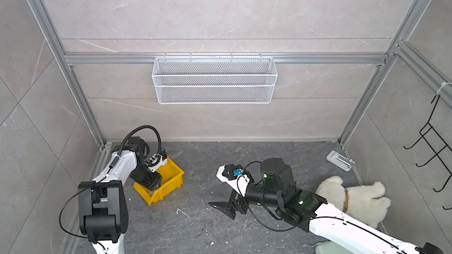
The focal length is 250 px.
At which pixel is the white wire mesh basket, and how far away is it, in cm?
(177, 82), 102.9 cm
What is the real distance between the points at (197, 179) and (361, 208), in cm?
63.0
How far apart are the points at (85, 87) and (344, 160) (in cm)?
116.3
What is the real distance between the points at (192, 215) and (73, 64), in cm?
72.5
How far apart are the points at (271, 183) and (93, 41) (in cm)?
80.3
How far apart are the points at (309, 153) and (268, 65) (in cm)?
47.9
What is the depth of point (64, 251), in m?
0.943
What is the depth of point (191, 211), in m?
0.992
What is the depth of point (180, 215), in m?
0.979
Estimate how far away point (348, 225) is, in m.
0.500
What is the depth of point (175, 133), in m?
1.249
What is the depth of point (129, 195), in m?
1.040
